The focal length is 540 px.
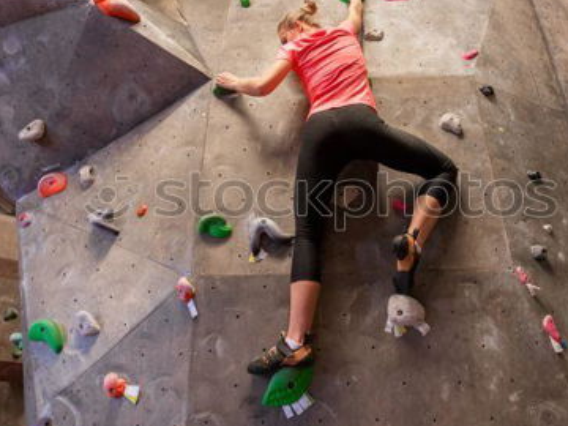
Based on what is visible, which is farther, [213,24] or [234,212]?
[213,24]

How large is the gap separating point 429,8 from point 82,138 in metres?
2.49

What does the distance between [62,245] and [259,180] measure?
1.27m

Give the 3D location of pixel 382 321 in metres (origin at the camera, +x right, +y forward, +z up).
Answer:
(0.50, 2.67, -0.54)

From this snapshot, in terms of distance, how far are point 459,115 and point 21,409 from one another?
20.5 ft

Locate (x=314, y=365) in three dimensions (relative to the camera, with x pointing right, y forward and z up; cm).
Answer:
(16, 263, -74)

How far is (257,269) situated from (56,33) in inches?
78.5

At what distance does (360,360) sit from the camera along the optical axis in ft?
8.60

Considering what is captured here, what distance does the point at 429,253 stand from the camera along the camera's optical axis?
2.77 meters

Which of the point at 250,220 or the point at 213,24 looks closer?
the point at 250,220

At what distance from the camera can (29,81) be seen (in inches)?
141

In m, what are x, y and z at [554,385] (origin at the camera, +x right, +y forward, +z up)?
(1.28, 2.47, -0.81)

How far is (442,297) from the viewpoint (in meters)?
2.68

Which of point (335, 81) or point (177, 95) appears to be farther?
point (177, 95)

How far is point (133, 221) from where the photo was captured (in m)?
3.15

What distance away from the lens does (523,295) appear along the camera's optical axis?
8.61 feet

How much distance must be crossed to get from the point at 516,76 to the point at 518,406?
2.03 metres

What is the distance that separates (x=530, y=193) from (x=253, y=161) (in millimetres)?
1574

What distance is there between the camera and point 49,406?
9.65 feet

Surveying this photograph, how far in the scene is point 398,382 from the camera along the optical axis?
8.42ft

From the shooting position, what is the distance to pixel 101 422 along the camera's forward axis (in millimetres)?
2794
